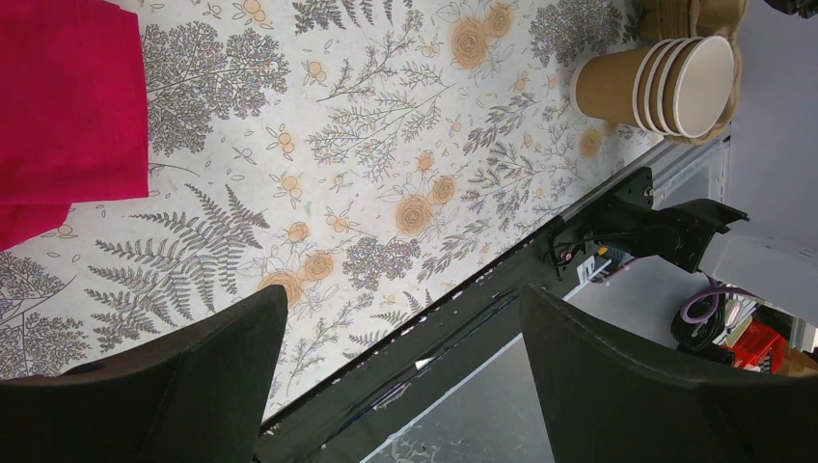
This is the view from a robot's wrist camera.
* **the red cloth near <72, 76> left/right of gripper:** left
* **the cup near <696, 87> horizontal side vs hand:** right
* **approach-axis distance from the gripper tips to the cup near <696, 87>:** 262 mm
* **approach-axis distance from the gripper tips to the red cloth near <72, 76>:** 154 mm
